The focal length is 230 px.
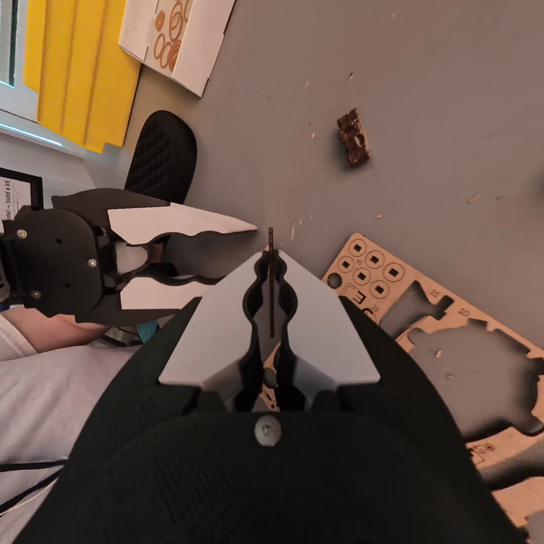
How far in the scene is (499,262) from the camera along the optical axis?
10.2 centimetres

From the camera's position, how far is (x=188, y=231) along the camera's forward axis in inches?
6.49

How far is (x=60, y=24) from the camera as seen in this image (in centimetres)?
26.5

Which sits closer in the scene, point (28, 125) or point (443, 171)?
point (443, 171)

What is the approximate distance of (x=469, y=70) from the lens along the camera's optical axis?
0.109 m

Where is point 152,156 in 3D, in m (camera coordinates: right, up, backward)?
(-0.144, 0.140, -0.276)

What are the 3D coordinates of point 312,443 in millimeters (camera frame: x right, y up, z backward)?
(9, -36, -48)

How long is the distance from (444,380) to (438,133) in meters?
0.125

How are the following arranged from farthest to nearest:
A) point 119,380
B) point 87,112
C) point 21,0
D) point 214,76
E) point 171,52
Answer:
point 21,0 > point 87,112 > point 171,52 > point 214,76 > point 119,380

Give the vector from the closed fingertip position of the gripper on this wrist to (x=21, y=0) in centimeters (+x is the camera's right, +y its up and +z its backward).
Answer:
(-170.2, 182.9, -139.8)

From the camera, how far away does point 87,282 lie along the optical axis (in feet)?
0.518

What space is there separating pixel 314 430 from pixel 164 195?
0.275 metres

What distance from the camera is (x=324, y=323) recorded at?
83 mm

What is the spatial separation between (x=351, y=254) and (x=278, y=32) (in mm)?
189

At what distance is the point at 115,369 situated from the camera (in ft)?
1.016

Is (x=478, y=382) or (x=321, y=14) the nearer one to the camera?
(x=478, y=382)

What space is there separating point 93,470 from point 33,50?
2.078 ft

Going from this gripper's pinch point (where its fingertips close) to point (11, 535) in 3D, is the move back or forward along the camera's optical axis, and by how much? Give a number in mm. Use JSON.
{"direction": "forward", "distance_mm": 46}

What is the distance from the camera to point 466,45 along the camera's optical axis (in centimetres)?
11.0

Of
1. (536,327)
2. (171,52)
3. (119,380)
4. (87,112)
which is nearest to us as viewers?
(119,380)

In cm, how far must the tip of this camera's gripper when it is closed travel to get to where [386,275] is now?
7.2

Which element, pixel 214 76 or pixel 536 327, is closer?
pixel 536 327

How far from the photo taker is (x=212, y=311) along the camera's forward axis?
8.8 cm

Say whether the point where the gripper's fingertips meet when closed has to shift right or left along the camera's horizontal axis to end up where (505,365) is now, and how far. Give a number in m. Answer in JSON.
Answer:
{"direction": "right", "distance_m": 0.105}

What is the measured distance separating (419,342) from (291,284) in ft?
0.259

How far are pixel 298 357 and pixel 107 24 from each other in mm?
457

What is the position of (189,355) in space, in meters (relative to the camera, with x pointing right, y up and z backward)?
(-0.026, -0.026, -0.071)
